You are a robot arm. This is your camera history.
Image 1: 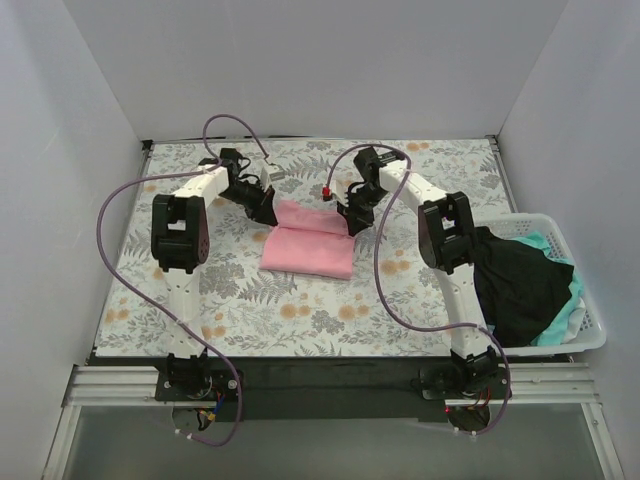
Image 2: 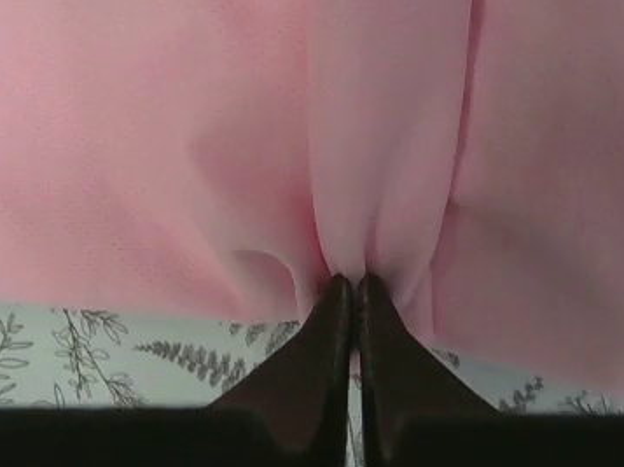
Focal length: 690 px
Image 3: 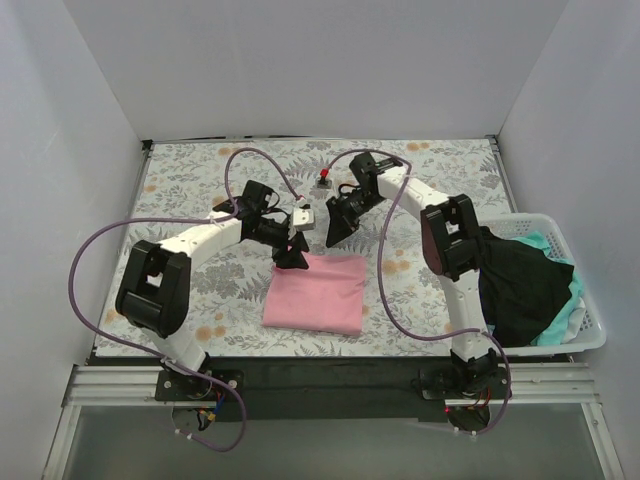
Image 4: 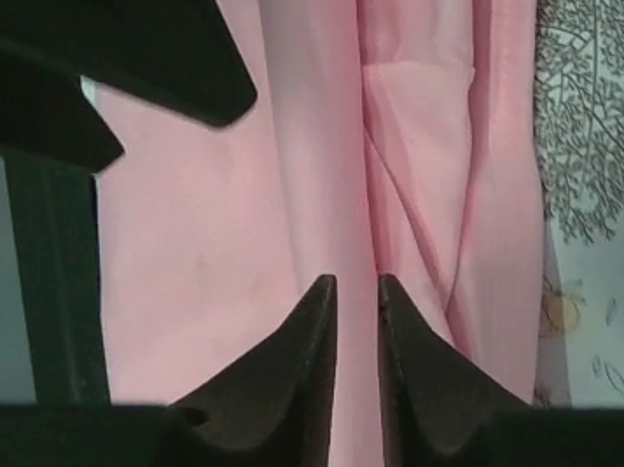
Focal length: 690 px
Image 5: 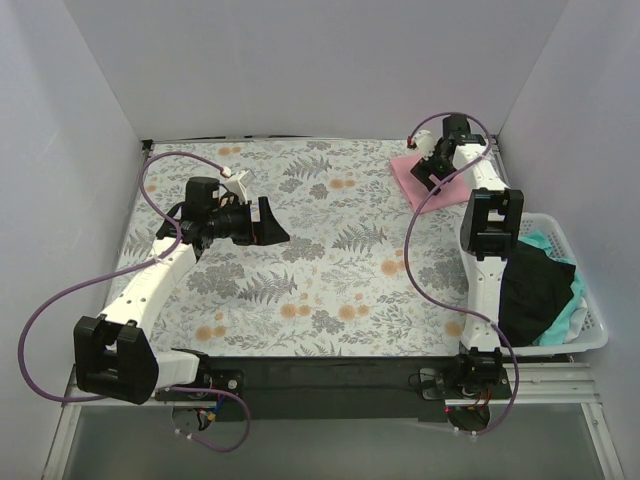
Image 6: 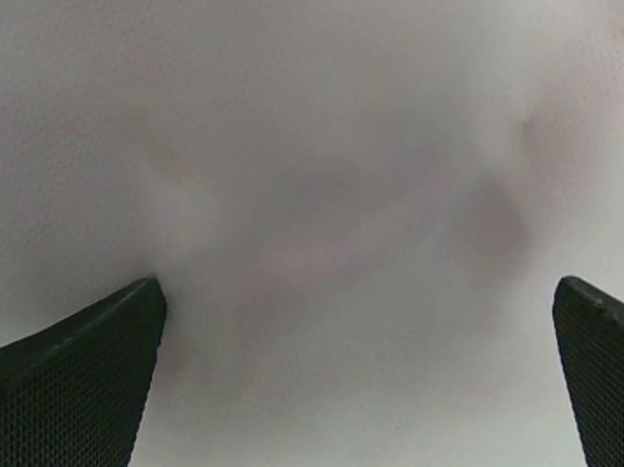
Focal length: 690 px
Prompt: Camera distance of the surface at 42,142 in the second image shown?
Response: 15.3 centimeters

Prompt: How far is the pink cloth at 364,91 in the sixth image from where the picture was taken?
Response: 15.0 centimeters

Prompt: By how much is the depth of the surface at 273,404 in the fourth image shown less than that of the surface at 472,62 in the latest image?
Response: 7.1 centimeters

